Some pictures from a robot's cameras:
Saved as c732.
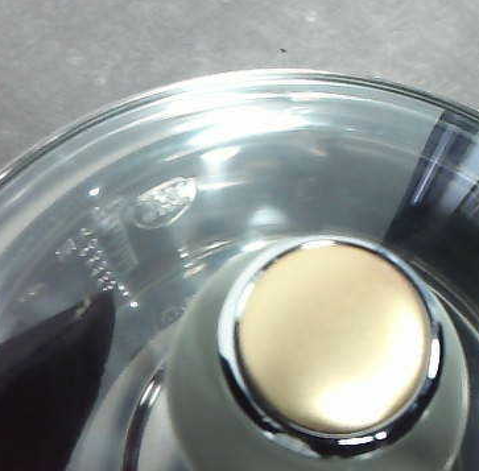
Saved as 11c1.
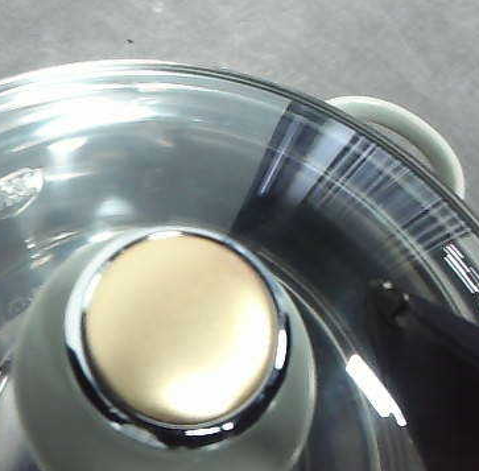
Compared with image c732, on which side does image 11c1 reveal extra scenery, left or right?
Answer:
Right.
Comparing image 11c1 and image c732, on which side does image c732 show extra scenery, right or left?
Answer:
Left.
